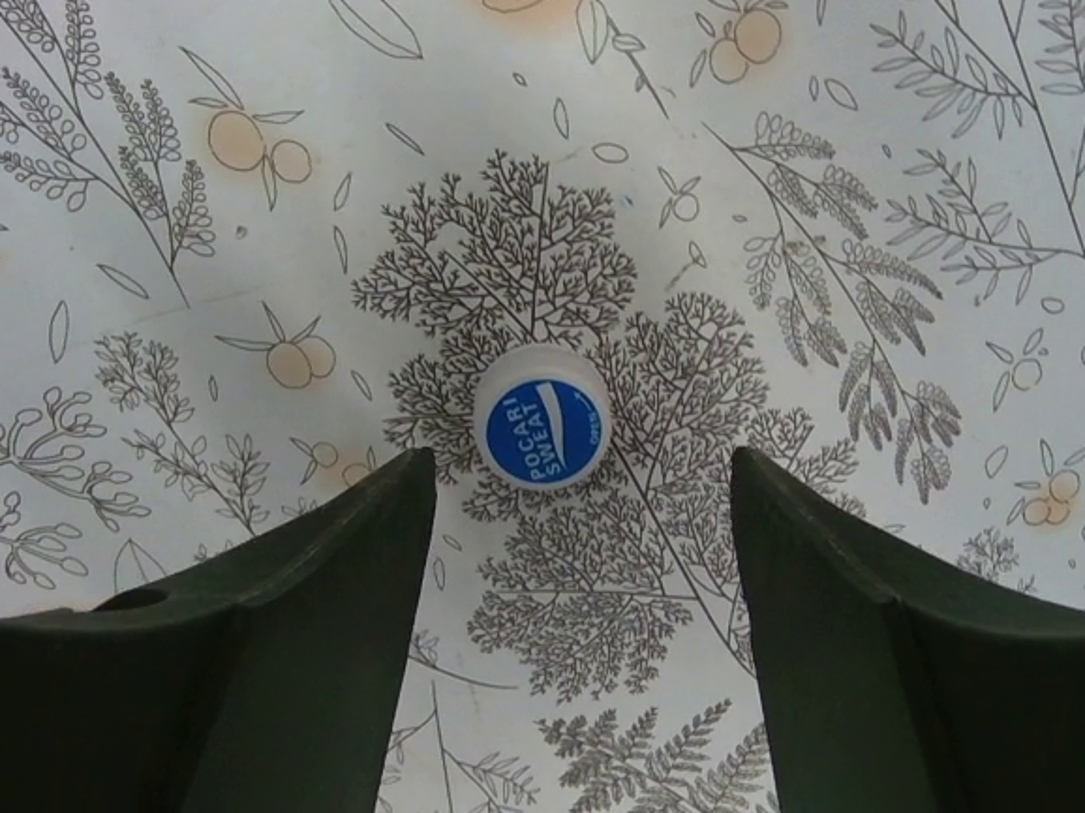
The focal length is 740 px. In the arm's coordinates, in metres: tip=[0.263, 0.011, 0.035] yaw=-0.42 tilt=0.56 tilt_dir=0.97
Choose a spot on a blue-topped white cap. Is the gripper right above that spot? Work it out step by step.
Blue-topped white cap: pixel (543, 417)
Where the gripper would land: (576, 444)
Error right in the picture ≈ -0.007 m
Error up in the picture ≈ 0.007 m
Picture right, in the arm's axes = (cos(yaw), sin(yaw)) = (cos(-0.42), sin(-0.42)) = (0.913, -0.408)
Picture up, in the arm's axes = (-sin(yaw), cos(yaw)) = (0.408, 0.913)
Move = error right × picture right + error up × picture up = -0.007 × (0.913, -0.408) + 0.007 × (0.408, 0.913) = (-0.004, 0.009) m
Target = tip + move = (0.263, 0.011) + (-0.004, 0.009) = (0.259, 0.020) m
Distance to move = √((-0.004)² + 0.009²) = 0.010 m
Lined up (within 0.02 m)? 0.010 < 0.02, so yes
